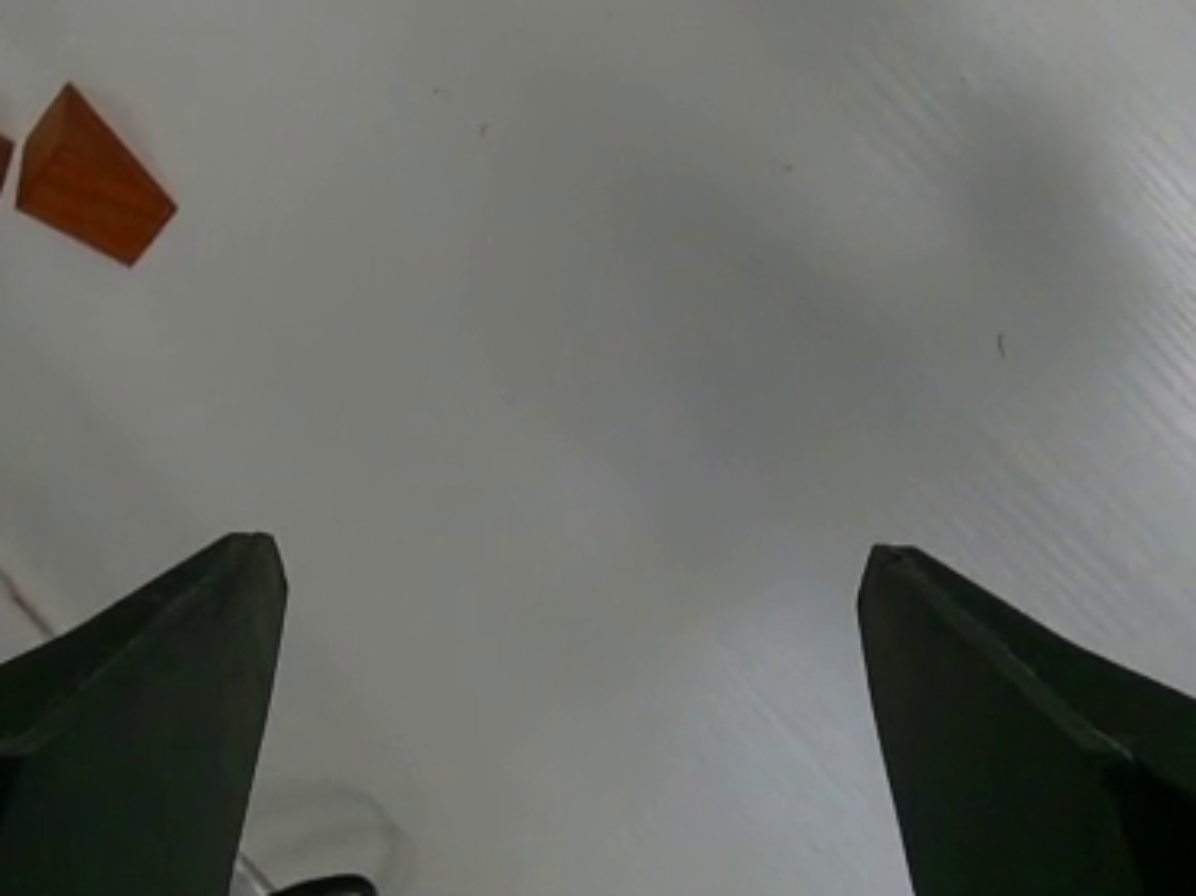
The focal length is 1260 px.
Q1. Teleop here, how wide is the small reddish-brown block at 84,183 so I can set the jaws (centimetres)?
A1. About 3.4 centimetres.

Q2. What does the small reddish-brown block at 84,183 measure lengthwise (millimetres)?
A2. About 53 millimetres.

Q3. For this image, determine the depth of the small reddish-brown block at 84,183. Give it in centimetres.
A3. About 39.5 centimetres.

